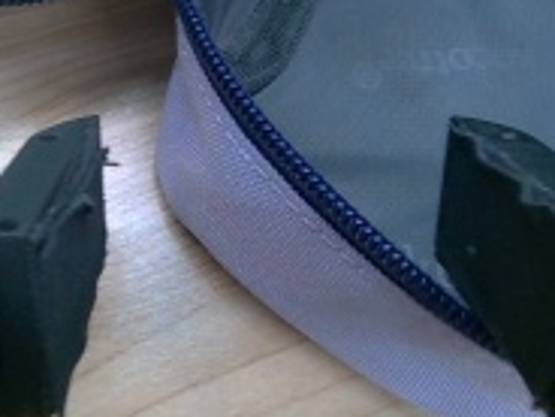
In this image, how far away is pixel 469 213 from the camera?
9.3 cm

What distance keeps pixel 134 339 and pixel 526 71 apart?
0.340 ft

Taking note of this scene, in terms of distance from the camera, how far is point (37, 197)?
73mm

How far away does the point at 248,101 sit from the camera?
3.31 inches

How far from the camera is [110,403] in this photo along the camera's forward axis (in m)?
0.120

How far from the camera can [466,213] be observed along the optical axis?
94 mm

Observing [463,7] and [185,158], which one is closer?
[185,158]

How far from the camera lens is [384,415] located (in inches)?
5.13

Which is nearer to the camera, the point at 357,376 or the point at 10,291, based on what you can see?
the point at 10,291

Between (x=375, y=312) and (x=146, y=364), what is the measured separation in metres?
0.044

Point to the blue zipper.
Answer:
(312, 182)

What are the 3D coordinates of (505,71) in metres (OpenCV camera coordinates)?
(0.050, -0.031, 0.150)

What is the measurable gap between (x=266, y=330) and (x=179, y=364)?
0.059ft

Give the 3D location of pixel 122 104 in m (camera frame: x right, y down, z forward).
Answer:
(-0.033, -0.022, 0.135)

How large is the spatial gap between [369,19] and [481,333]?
0.268ft

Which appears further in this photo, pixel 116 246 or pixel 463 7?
pixel 463 7

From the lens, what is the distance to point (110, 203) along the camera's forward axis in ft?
0.424

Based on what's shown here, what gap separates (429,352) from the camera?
10.5 centimetres
